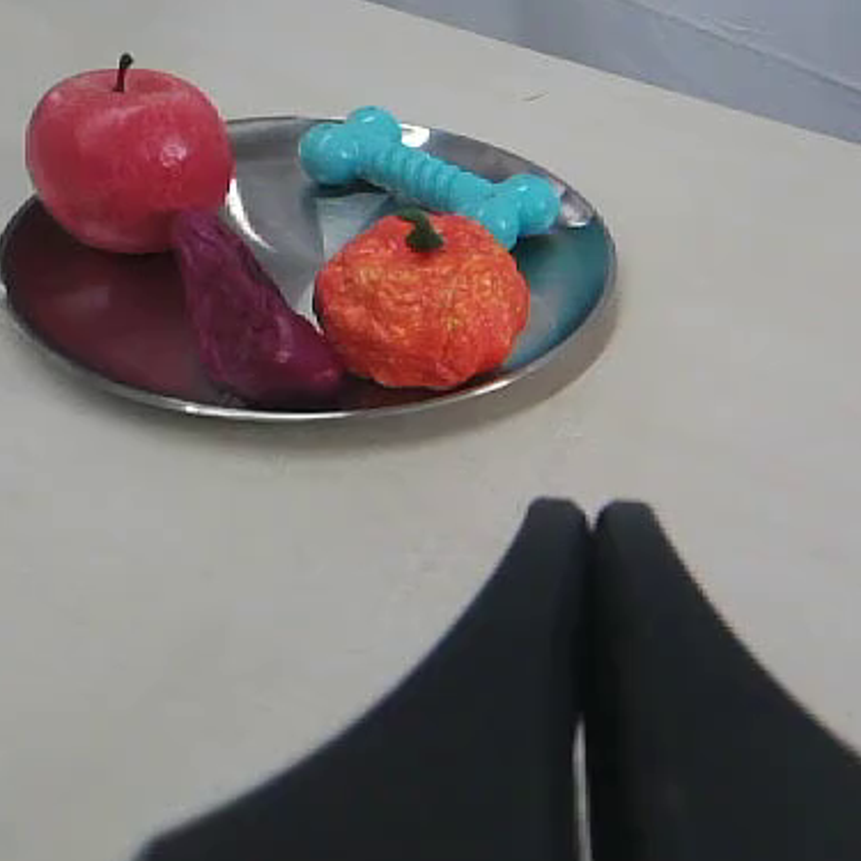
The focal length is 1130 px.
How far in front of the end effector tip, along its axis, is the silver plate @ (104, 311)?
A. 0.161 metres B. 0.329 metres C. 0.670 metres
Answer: B
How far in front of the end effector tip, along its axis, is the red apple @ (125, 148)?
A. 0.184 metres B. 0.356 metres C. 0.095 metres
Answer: B
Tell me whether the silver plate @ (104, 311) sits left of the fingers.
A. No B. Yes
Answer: B
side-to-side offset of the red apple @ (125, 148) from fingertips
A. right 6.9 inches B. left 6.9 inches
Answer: B
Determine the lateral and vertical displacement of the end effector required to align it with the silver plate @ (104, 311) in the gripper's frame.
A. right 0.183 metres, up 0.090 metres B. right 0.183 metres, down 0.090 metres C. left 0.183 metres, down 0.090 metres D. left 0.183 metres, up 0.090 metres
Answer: C
